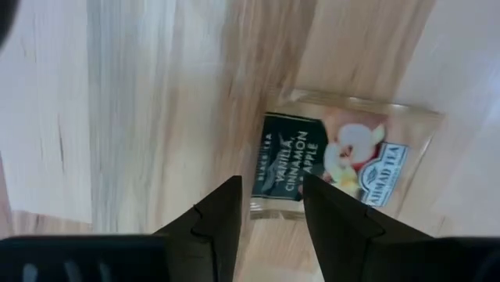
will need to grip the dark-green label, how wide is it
Best guess: 3.0 cm.
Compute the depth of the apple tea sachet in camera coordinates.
It's roughly 11.3 cm from the lens.
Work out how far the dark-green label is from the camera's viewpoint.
It's roughly 11.3 cm from the lens.
